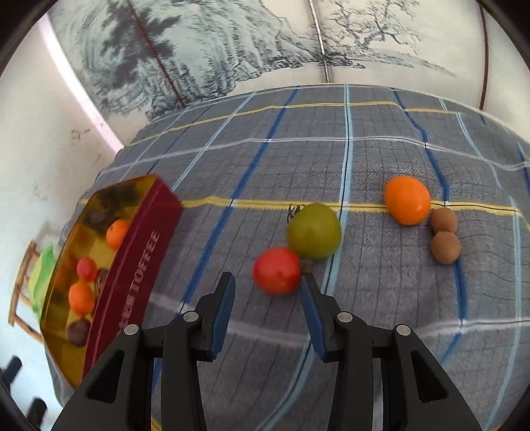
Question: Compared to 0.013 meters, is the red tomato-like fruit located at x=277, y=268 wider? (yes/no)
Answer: Yes

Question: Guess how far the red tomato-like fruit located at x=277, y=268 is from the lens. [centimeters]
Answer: 12

